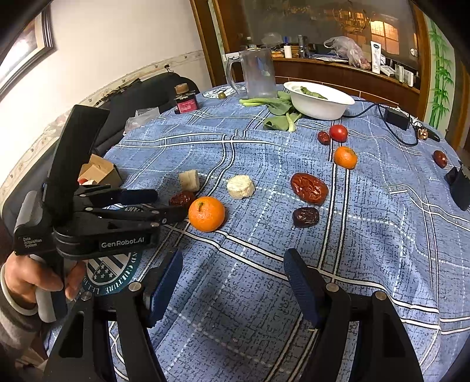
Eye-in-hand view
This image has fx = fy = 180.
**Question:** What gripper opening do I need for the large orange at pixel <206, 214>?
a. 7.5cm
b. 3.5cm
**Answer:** b. 3.5cm

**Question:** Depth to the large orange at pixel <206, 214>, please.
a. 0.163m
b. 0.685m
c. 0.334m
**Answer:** a. 0.163m

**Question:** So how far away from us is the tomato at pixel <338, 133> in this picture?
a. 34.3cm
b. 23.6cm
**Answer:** b. 23.6cm

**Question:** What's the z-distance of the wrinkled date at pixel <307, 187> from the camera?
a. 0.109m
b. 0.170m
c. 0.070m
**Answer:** b. 0.170m

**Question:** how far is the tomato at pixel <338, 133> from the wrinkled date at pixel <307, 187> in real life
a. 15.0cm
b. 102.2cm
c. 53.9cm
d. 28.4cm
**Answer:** a. 15.0cm

